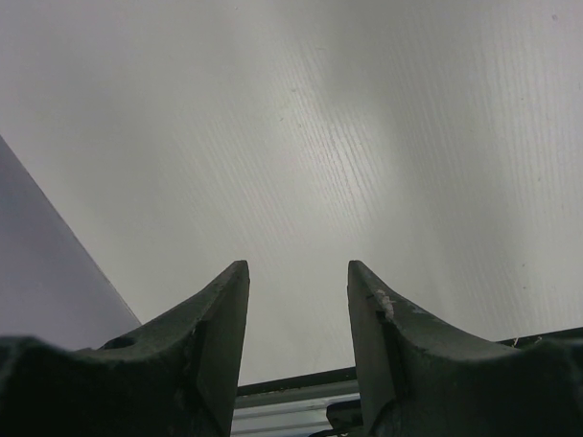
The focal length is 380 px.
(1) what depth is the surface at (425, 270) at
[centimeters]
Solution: ~32.8 cm
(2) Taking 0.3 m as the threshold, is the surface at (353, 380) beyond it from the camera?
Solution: Yes
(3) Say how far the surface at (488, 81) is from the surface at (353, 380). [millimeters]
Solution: ~332 mm
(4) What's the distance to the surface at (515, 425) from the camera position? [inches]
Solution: ~1.5 in
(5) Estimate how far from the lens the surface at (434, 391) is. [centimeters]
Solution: ~5.2 cm
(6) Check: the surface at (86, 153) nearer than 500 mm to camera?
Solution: Yes
